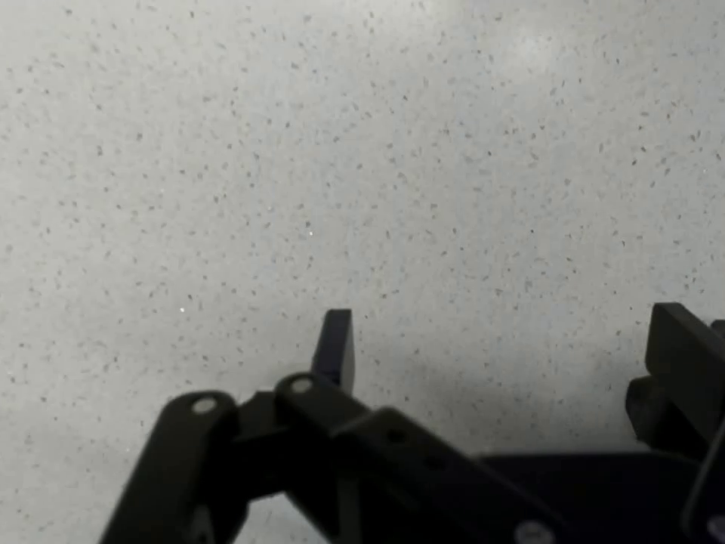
- the spot at pixel (551, 370) distance from viewpoint: 278 mm
- the spot at pixel (626, 329) distance from lens: 272 mm
- depth at the spot at pixel (266, 36): 256 mm
- the spot at pixel (218, 44) to the spot at pixel (575, 300) dist: 210 mm
- distance from the spot at pixel (626, 329) to the spot at pixel (266, 36): 225 mm
- the spot at pixel (551, 390) depth value: 280 mm
- the spot at pixel (218, 44) camera depth: 258 mm
